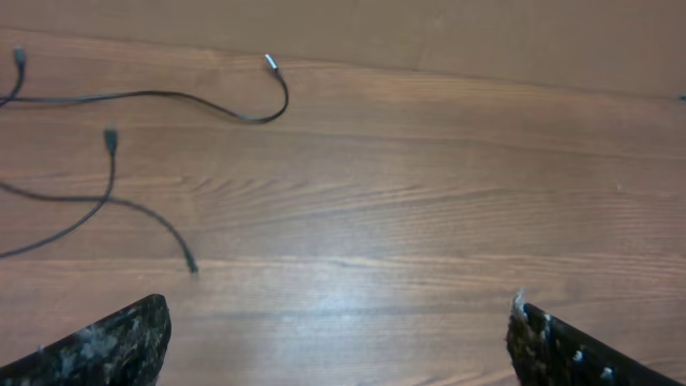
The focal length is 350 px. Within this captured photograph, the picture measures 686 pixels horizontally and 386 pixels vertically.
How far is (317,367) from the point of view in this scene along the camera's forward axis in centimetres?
44.0

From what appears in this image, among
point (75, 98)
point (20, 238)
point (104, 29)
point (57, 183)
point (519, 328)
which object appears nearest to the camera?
point (519, 328)

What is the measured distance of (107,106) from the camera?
0.531 m

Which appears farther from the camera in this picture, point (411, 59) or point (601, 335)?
point (411, 59)

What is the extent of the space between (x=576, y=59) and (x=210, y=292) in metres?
0.793

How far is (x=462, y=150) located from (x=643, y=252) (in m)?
0.372

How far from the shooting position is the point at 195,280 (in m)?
0.453

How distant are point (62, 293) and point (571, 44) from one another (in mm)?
909

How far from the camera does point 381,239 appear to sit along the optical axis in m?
0.529

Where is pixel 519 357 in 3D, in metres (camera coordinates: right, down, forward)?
(0.046, 0.043, 0.090)

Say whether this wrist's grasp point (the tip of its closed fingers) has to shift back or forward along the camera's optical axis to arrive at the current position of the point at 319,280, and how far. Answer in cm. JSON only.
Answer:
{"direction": "forward", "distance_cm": 39.1}

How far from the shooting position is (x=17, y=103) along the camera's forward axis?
0.505m

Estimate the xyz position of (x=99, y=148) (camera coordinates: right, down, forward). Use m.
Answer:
(-0.356, -0.066, 0.501)

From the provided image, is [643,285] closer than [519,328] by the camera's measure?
No

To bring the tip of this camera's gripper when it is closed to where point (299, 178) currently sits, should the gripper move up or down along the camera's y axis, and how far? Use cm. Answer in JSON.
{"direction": "up", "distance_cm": 5.7}

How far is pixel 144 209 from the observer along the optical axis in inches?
18.83

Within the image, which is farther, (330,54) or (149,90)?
(330,54)

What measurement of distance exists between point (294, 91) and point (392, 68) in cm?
20.9

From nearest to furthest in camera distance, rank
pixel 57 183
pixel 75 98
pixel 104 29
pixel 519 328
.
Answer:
pixel 519 328 < pixel 57 183 < pixel 75 98 < pixel 104 29

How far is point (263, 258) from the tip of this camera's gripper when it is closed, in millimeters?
407

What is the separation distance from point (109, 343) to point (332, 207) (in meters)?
0.465

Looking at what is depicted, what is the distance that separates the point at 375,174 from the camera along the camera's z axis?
1.888 ft

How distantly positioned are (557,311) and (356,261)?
0.328 meters

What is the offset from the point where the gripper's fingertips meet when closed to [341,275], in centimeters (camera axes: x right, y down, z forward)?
(-0.3, 8.2, 39.9)

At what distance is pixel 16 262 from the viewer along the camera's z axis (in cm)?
42.2

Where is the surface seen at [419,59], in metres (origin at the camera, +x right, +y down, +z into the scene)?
(0.146, -0.259, 0.671)

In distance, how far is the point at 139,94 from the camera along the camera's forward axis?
55.0 cm
